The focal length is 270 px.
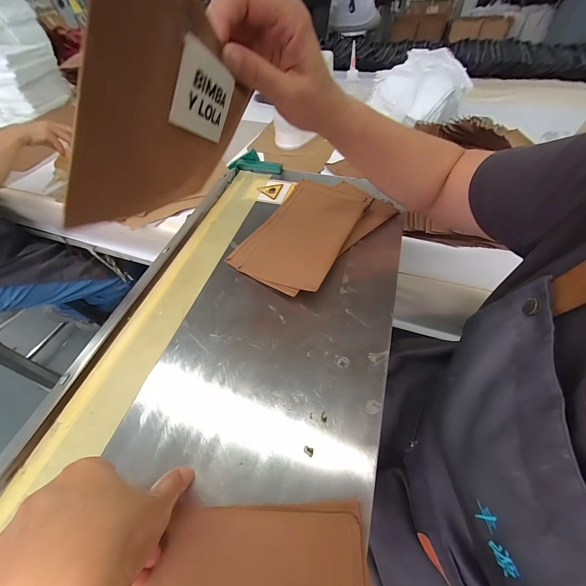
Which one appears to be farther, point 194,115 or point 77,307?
point 77,307

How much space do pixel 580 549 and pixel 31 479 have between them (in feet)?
1.212

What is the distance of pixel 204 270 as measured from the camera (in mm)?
352

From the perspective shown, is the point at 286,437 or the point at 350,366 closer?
the point at 286,437

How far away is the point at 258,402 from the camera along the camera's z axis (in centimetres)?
25.3

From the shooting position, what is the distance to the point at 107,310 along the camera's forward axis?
3.672 ft

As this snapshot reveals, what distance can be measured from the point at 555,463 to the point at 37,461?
0.371 meters

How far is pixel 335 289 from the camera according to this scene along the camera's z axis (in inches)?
12.57

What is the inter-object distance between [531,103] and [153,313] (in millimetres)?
1298

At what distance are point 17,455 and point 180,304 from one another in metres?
0.183

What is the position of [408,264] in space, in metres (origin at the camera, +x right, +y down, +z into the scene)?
(0.212, -0.052, 0.499)

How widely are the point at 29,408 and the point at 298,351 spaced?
2.193m

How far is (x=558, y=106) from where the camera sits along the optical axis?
2.941ft

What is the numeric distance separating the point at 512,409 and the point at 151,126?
11.41 inches

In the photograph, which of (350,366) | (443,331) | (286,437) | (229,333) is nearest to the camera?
(286,437)

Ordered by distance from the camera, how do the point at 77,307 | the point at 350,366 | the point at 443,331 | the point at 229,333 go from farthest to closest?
the point at 77,307
the point at 443,331
the point at 229,333
the point at 350,366

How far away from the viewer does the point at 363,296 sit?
1.028 ft

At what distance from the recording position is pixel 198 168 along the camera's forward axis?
202mm

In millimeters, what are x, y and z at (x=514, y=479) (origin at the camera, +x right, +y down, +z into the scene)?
(139, 118, 172)

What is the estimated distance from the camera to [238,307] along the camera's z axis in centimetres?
31.2

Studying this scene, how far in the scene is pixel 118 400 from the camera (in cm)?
25.7

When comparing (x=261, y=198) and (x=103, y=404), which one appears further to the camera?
(x=261, y=198)

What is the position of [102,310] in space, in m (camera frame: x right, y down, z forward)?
(-0.780, 0.072, 1.113)
